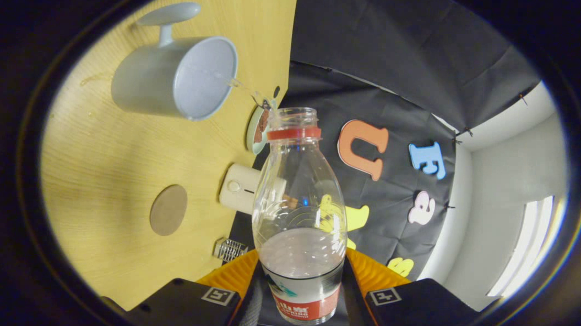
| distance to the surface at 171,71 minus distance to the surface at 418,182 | -873 millimetres. |
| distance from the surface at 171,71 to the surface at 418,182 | 1265 millimetres. |
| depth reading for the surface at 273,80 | 606 millimetres. |
